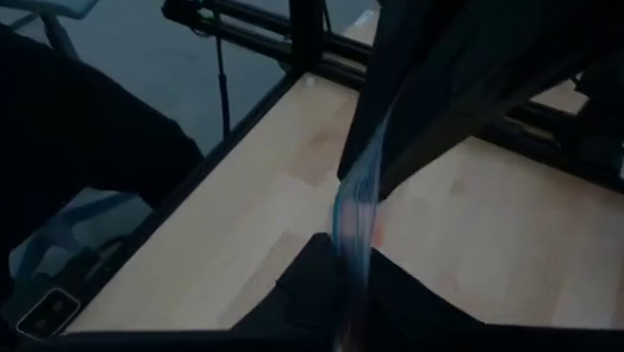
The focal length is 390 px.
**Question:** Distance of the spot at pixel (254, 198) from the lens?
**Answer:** I'd estimate 0.435m.

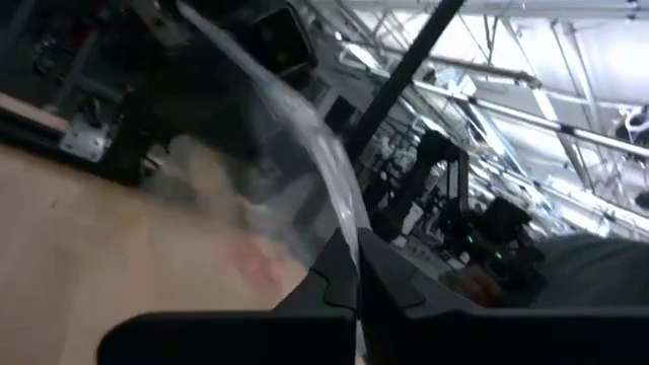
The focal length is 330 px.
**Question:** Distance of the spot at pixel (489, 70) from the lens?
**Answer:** I'd estimate 4.127m.

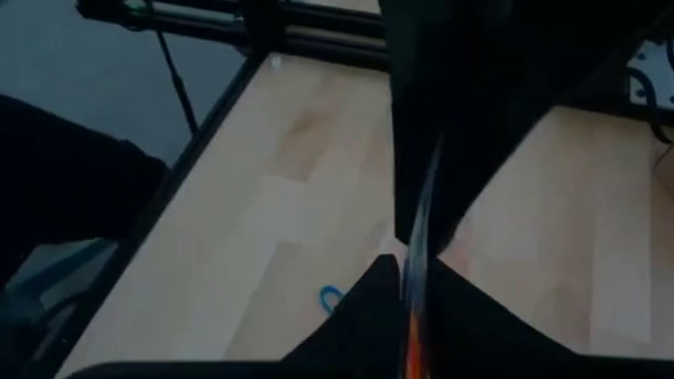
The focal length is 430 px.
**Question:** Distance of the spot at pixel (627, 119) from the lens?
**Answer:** I'd estimate 0.409m.

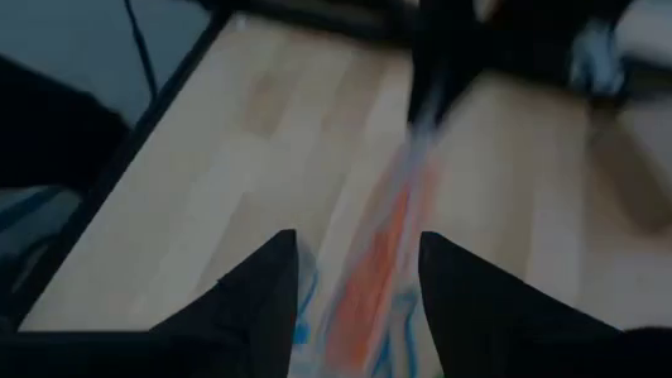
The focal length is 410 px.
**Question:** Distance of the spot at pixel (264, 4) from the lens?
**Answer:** I'd estimate 0.495m.

